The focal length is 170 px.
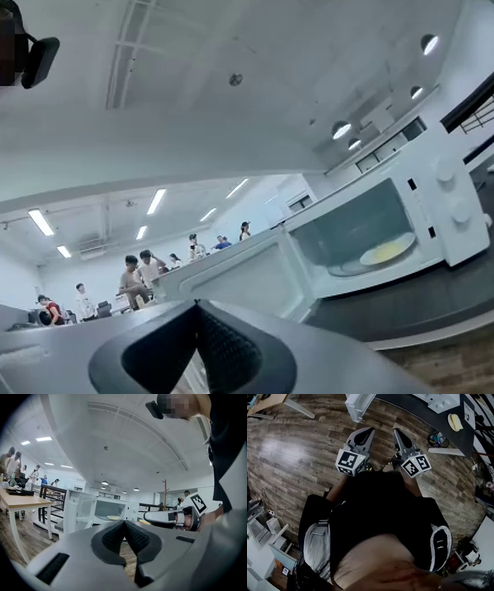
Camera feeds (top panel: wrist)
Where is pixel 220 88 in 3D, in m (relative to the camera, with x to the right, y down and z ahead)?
(-0.372, -1.914, 2.801)

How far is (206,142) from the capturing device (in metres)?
2.688

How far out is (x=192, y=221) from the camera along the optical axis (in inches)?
217.18

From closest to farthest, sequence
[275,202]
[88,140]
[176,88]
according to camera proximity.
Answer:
[88,140] < [176,88] < [275,202]

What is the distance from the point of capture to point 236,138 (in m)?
3.270

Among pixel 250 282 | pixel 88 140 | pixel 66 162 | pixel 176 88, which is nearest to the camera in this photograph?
pixel 250 282

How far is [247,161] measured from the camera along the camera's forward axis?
3.233m

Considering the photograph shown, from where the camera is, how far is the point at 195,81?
8.010 feet

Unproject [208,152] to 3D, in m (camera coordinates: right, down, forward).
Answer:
(-0.581, -0.712, 2.624)

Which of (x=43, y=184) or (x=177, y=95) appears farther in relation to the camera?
(x=177, y=95)

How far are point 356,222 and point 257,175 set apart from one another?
9.801ft

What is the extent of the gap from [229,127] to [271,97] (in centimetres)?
109.0

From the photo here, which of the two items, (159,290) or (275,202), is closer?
(159,290)

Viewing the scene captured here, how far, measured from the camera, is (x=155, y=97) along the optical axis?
2274 millimetres

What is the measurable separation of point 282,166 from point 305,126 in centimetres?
158.5

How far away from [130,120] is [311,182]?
204.33 inches

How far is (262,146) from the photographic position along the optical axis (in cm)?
378.6

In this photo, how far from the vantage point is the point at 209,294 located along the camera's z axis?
270 mm

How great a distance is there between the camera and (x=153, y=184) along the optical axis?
193.6 centimetres

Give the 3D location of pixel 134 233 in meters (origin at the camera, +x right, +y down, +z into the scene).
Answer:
(-3.490, 1.126, 4.524)

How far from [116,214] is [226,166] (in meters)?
3.098

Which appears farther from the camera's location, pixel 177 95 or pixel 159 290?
pixel 177 95

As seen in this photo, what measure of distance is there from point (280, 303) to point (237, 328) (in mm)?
368
